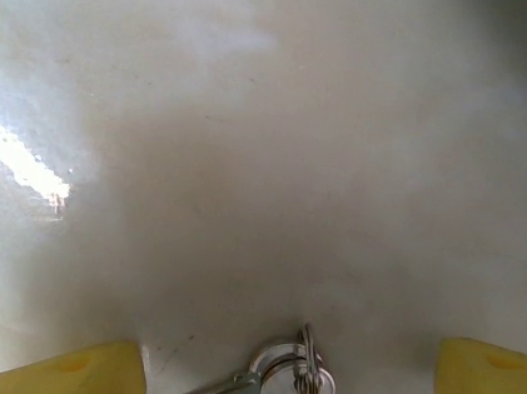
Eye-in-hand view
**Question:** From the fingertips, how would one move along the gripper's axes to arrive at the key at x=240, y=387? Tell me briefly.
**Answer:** Head 0.9 cm left, 0.5 cm down and 0.1 cm back.

